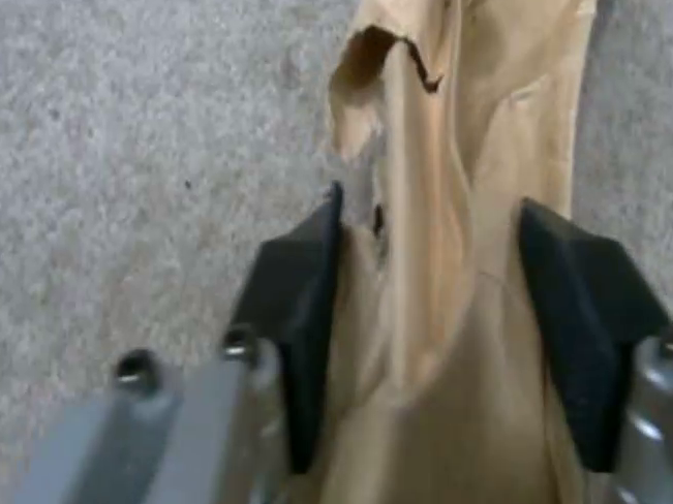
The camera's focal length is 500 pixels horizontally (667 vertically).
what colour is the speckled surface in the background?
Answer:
grey
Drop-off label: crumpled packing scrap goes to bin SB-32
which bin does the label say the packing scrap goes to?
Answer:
The packing scrap goes to bin SB-32.
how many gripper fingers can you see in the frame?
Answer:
There are two gripper fingers in view.
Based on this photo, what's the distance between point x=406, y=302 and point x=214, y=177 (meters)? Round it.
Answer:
Around 0.07 m, point to point.
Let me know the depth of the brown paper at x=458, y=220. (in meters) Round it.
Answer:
Estimated at 0.13 m.
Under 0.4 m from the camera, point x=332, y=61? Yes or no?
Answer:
yes
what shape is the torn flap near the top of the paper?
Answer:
curled over, with a ragged edge
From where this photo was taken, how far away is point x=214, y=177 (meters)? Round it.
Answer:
Looks like 0.16 m.
